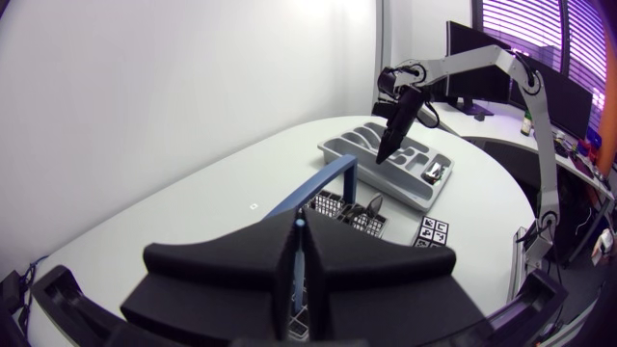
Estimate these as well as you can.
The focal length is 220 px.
camera range to point x=307, y=193 (m) ... 0.213
point x=385, y=175 distance to camera (m) ... 0.578
point x=143, y=160 depth (m) ... 0.514
